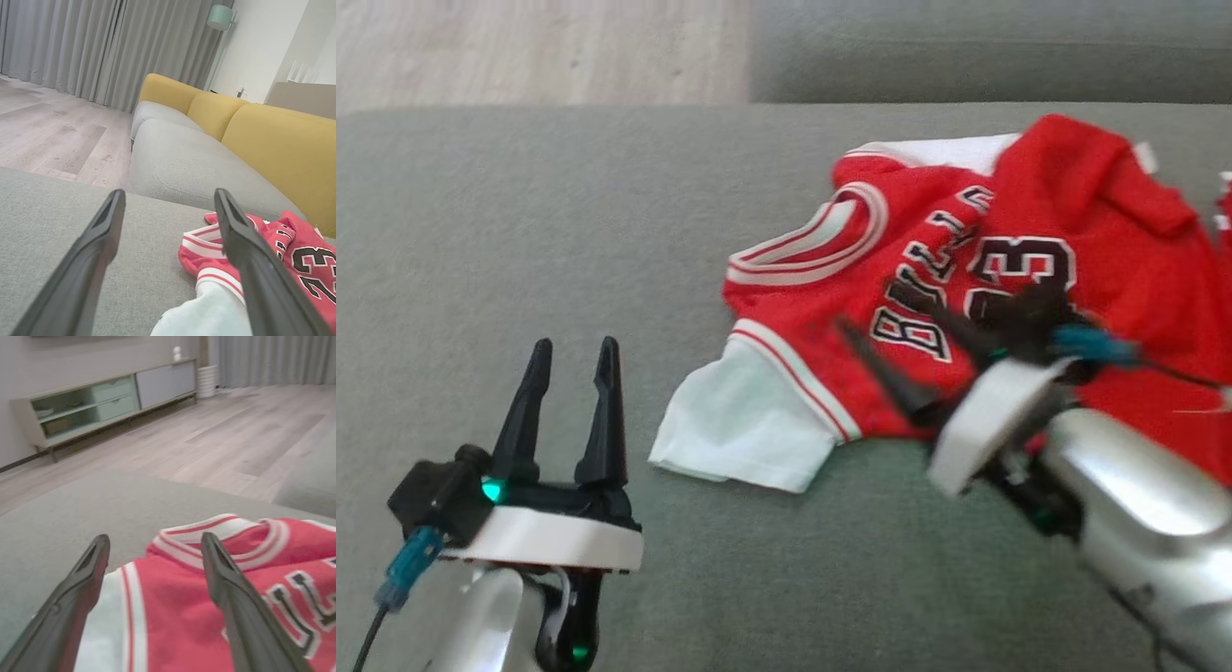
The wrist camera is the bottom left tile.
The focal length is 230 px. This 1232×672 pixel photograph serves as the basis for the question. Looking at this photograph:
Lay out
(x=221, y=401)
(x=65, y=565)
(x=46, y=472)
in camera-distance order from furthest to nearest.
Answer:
(x=221, y=401) > (x=46, y=472) > (x=65, y=565)

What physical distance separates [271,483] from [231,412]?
1.449 metres

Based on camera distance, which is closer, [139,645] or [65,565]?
[139,645]

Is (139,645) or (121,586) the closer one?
(139,645)

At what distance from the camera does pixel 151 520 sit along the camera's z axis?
0.344 meters

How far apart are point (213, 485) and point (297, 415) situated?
49.98 inches

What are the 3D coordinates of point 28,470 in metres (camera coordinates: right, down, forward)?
(-1.149, -0.280, 1.841)

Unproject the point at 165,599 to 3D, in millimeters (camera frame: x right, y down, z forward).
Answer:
(-2, 79, 184)

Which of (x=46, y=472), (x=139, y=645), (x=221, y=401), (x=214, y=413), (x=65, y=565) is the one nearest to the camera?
(x=139, y=645)

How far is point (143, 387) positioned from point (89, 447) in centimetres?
76.6

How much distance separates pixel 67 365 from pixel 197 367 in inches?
57.13

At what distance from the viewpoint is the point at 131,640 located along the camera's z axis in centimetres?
16.4

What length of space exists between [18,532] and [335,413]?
88.98 inches

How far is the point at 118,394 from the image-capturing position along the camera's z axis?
6.858 ft

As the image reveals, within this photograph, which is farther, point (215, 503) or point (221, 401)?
point (221, 401)

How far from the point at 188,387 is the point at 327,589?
9.500ft

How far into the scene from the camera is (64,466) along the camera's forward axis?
5.854ft

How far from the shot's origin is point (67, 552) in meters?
0.306

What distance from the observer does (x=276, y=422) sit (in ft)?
6.206

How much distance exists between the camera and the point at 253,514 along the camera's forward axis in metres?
0.330

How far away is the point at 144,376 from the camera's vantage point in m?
2.227

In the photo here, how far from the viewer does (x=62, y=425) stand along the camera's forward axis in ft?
6.610

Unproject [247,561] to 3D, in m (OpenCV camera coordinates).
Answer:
(0.069, 0.050, 0.202)
